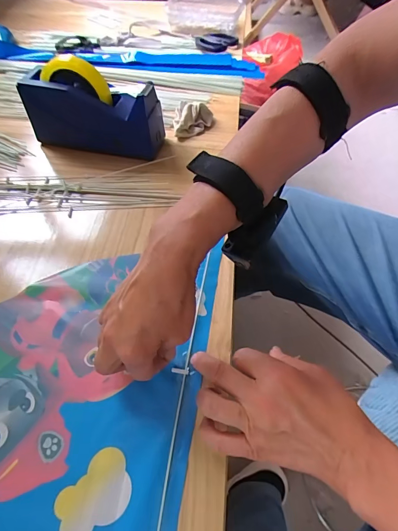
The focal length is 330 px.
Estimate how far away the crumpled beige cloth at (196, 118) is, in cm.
56.5
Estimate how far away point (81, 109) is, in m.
0.471
